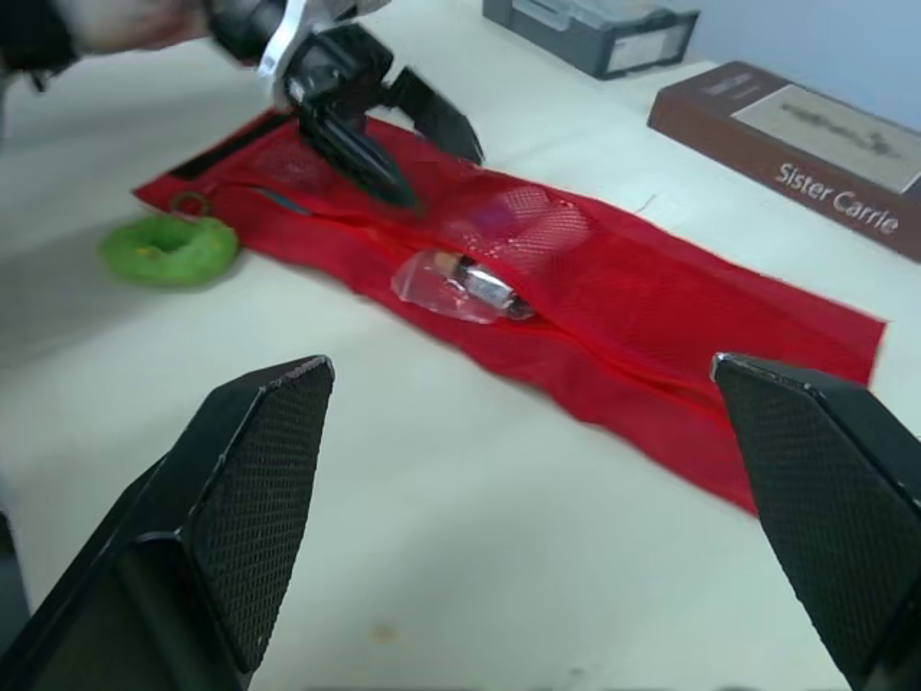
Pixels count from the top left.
To hide the green plush toy, which half of the photo should you cover, the right or left?
left
In a horizontally flipped copy of this photo, which side of the pouch would the green plush toy be on: right or left?
right
If the two vertical halves of the frame changed places, would the pouch be found to the left of the centre line?
yes
